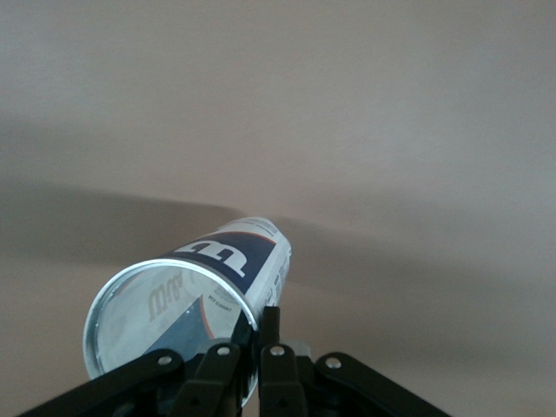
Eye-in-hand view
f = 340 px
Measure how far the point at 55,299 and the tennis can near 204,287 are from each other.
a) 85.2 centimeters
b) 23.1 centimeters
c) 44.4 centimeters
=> b) 23.1 centimeters
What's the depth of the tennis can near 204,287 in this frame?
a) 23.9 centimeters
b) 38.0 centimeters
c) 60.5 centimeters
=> a) 23.9 centimeters
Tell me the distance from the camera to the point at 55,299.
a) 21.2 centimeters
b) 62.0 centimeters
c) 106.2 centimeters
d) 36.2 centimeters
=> d) 36.2 centimeters
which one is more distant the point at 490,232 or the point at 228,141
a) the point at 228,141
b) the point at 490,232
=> b) the point at 490,232
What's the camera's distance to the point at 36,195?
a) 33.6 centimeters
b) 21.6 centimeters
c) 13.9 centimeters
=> a) 33.6 centimeters
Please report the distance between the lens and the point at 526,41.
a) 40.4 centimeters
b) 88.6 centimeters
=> a) 40.4 centimeters
